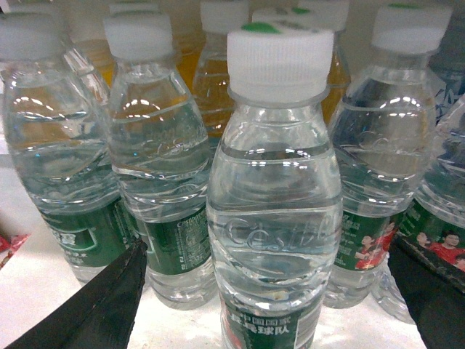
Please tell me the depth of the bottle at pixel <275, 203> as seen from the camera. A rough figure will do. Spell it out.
ten centimetres
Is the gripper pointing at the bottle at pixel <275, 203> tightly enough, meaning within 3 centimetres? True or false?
true
